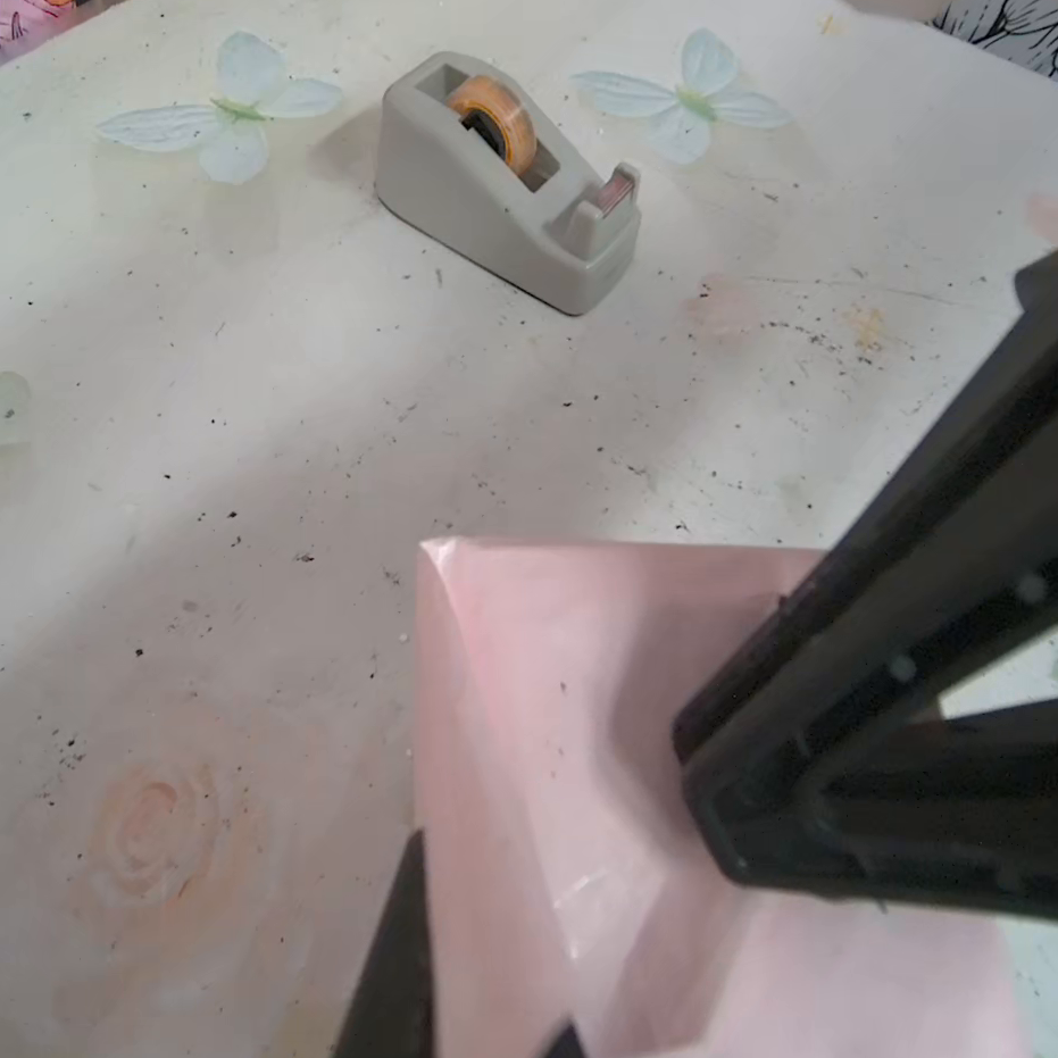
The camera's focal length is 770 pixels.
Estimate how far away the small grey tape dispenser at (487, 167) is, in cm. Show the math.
Real span ≈ 12.1 cm
Opposite edges: (382, 105), (633, 253)
Span in the image = √((633 − 382)² + (253 − 105)²) = 291 px
Distance from the camera = focal length × real span ÷ span in the image = 770 × 12.1 ÷ 291 = 32.0 cm
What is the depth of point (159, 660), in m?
0.244
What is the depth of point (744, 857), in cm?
9.6
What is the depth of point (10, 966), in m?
0.201
